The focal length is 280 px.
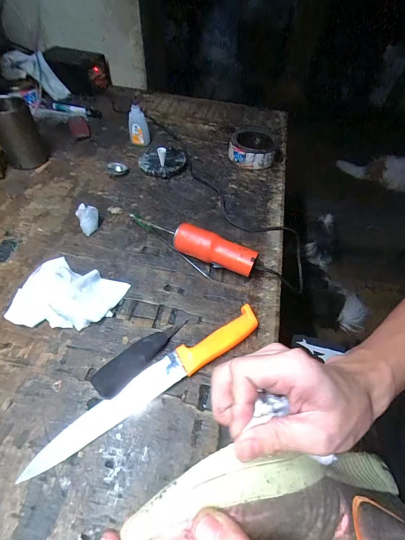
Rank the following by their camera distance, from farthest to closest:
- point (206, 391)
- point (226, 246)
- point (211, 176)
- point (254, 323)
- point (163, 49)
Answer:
point (163, 49) > point (211, 176) > point (226, 246) > point (254, 323) > point (206, 391)

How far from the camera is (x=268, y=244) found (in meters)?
0.477

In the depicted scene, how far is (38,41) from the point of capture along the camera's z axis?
2.802 ft

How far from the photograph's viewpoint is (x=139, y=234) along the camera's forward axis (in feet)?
1.558

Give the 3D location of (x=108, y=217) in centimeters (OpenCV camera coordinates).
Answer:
(-16.7, -9.4, 50.0)

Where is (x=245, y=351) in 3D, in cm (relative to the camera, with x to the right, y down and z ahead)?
(5.5, 10.3, 35.6)

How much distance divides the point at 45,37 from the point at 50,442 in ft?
3.521

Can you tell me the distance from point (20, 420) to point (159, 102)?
0.846 metres

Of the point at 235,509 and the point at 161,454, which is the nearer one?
the point at 235,509

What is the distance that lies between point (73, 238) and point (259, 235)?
31.3cm

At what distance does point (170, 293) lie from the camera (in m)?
0.405

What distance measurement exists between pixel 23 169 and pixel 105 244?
28.7 cm

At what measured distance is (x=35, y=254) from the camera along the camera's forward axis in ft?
1.433

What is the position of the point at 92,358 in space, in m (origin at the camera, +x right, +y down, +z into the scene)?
(-0.133, 0.108, 0.341)

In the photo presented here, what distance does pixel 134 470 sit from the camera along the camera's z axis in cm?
27.4

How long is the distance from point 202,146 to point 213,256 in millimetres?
371

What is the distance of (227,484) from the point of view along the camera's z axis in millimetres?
171

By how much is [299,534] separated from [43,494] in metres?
0.226

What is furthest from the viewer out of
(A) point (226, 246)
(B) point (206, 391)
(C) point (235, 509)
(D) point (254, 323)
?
(A) point (226, 246)

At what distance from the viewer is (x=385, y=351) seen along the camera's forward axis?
249 millimetres

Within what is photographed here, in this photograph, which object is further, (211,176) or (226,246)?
(211,176)

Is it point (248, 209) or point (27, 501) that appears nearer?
point (27, 501)

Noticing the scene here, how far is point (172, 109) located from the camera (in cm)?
76.6
